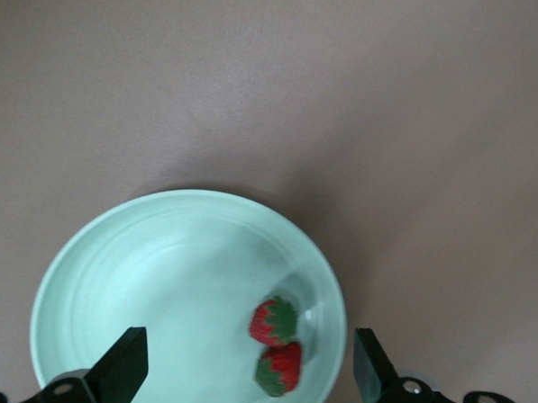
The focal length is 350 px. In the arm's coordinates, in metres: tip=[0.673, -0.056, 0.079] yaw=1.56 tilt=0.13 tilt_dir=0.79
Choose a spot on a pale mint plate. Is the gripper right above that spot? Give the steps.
Pale mint plate: pixel (182, 264)
Where the gripper would land: (248, 272)
Offset right in the image ≈ -0.045 m
Offset up in the image ≈ 0.009 m
Image right, in the arm's axes = (cos(yaw), sin(yaw)) = (cos(1.56), sin(1.56)) = (0.011, 1.000)
Image up, in the arm's axes = (-sin(yaw), cos(yaw)) = (-1.000, 0.011)
Move = offset right · image right + offset up · image up = -0.045 · (0.011, 1.000) + 0.009 · (-1.000, 0.011) = (-0.009, -0.045) m
Goal = tip + move = (0.673, -0.056) + (-0.009, -0.045) = (0.664, -0.101) m
Distance to move = √((-0.009)² + (-0.045)²) = 0.046 m
Lined up (within 0.02 m)? 0.046 ≥ 0.02, so no
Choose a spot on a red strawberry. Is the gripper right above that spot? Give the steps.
Red strawberry: pixel (278, 371)
Where the gripper would land: (248, 272)
Offset right in the image ≈ 0.017 m
Offset up in the image ≈ -0.062 m
Image right, in the arm's axes = (cos(yaw), sin(yaw)) = (cos(1.56), sin(1.56)) = (0.011, 1.000)
Image up, in the arm's axes = (-sin(yaw), cos(yaw)) = (-1.000, 0.011)
Move = offset right · image right + offset up · image up = 0.017 · (0.011, 1.000) + (-0.062) · (-1.000, 0.011) = (0.062, 0.016) m
Goal = tip + move = (0.673, -0.056) + (0.062, 0.016) = (0.735, -0.040) m
Distance to move = √(0.062² + 0.016²) = 0.064 m
Lined up (within 0.02 m)? 0.064 ≥ 0.02, so no
